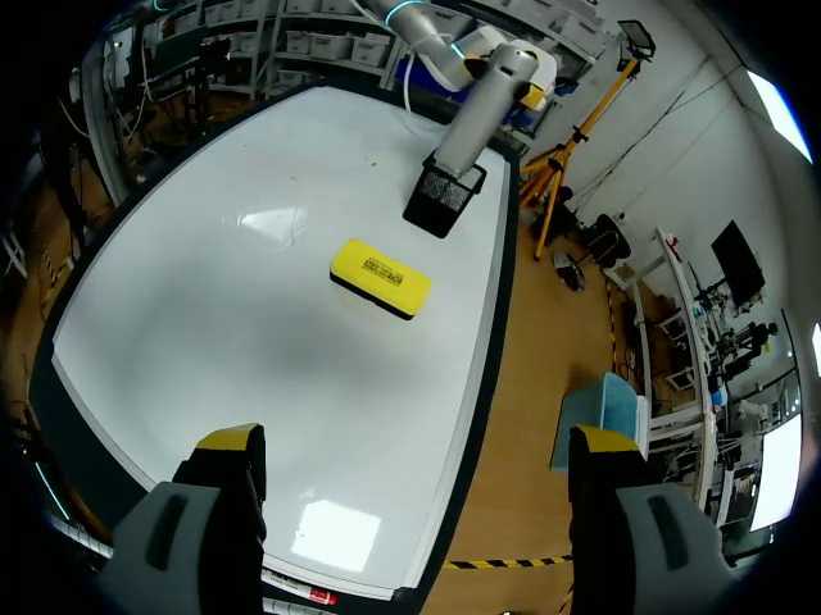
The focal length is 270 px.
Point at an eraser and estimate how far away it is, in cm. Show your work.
Pixel: (379, 277)
Edge pixels: (336, 254), (425, 303)
Size in the image = √((425 − 336)² + (303 − 254)²) = 102 px
True size ≈ 11.5 cm
Depth = focal length × true size / size in the image = 270 × 11.5 / 102 = 30.4 cm
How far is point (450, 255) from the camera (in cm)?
37.5
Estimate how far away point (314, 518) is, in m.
0.18
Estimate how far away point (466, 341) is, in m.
0.32
